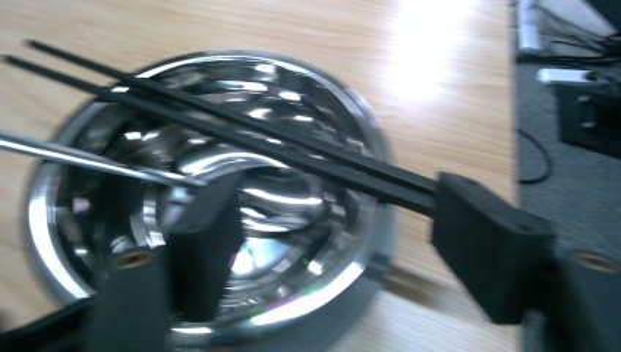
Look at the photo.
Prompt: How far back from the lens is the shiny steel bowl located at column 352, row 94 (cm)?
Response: approx. 14.9 centimetres

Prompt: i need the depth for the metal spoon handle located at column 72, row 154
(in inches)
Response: approx. 4.7 inches

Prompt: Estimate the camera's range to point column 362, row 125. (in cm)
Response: approx. 13.9 centimetres

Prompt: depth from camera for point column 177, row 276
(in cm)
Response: approx. 6.8 centimetres

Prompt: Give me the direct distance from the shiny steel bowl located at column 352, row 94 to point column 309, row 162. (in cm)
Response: approx. 5.8 centimetres

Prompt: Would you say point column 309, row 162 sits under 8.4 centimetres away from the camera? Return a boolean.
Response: false

